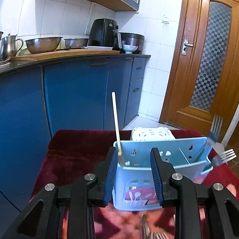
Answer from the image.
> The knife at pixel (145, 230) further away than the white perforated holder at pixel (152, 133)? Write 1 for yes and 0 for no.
0
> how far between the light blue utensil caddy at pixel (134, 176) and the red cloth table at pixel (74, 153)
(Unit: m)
Approximately 0.251 meters.
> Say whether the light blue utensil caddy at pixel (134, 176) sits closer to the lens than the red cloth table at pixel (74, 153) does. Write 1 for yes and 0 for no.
1
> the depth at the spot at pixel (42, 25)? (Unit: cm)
It's roughly 72.6 centimeters from the lens.
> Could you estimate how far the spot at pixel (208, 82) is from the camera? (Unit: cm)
121.7 centimeters, roughly.
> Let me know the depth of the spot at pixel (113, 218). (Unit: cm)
Maybe 21.5 centimeters.
